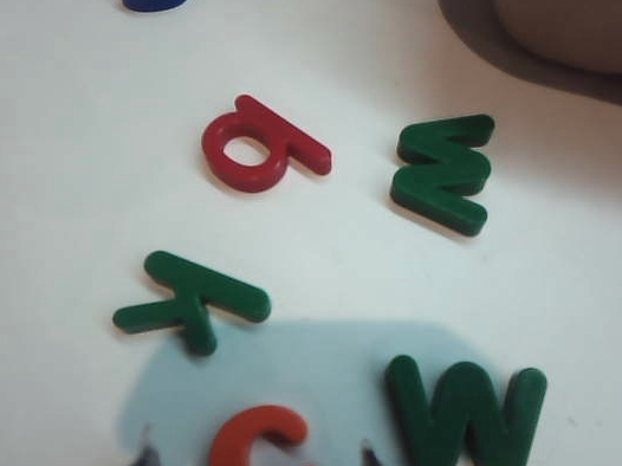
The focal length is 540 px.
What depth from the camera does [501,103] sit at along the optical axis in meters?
0.149

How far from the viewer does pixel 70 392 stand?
12.0 centimetres

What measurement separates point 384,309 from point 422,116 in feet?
0.184

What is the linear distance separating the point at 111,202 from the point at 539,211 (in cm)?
10.9

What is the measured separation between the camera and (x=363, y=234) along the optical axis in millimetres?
134

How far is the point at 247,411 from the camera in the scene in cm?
11.4

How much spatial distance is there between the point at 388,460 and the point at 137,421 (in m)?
0.055

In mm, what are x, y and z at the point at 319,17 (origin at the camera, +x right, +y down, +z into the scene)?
(3, -65, 165)

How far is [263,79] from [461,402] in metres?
0.101

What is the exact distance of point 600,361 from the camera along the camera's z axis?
11.9cm

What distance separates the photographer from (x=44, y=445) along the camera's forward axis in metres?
0.115

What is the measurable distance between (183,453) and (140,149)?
0.260 feet

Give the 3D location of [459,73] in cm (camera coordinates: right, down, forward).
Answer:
(4.2, -4.5, 15.4)

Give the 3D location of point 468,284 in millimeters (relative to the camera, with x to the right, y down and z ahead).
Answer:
(37, 12, 128)

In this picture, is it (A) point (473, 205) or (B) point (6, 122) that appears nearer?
(A) point (473, 205)

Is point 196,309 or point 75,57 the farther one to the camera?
point 75,57

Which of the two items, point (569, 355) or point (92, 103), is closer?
point (569, 355)

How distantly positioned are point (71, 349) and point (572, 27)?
141 millimetres

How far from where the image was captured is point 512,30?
0.151 meters

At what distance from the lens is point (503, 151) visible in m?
0.143

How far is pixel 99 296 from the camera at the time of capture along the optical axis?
0.423 feet
